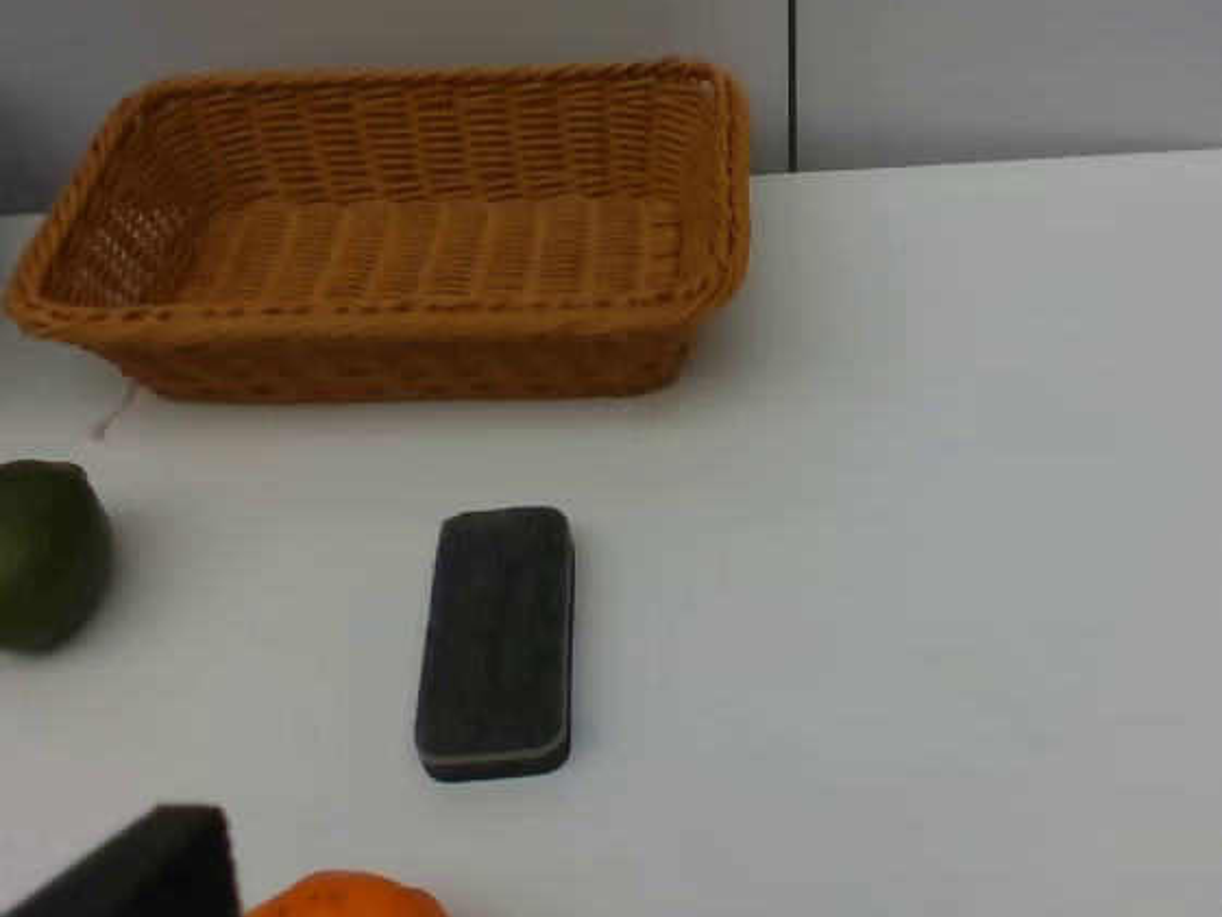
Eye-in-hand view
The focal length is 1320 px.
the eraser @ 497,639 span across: 50 mm.
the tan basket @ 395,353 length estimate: 293 mm.
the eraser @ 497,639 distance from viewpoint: 451 mm.
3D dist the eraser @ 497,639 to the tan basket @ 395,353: 134 mm.
